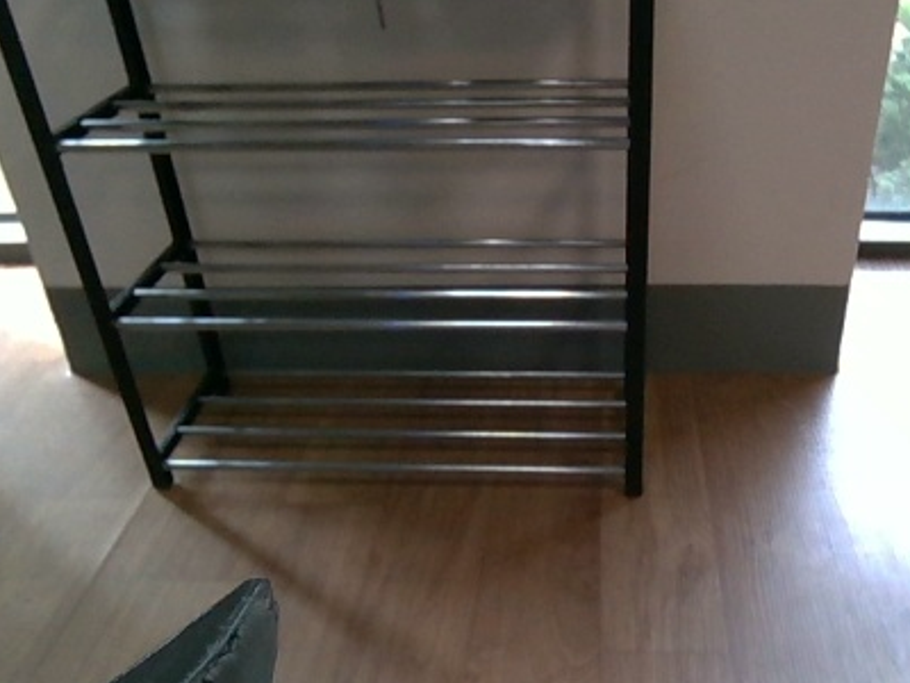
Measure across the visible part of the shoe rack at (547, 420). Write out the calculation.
True size: about 53.3 cm
Edges: (44, 174), (649, 174)
Size in the image = 649 - 44 = 605 px
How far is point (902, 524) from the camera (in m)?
0.885
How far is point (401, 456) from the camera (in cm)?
98.4
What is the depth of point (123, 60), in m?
0.920
